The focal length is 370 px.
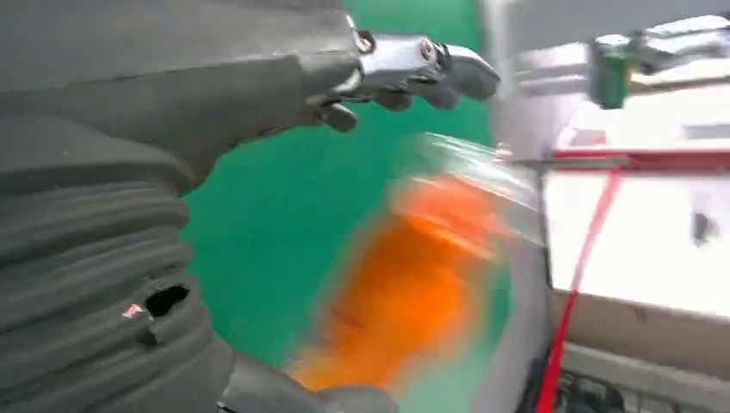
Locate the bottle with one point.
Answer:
(405, 284)

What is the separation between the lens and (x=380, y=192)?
0.50m

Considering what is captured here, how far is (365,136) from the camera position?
0.48 m

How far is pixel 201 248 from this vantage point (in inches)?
12.36

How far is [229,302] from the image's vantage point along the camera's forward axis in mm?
333
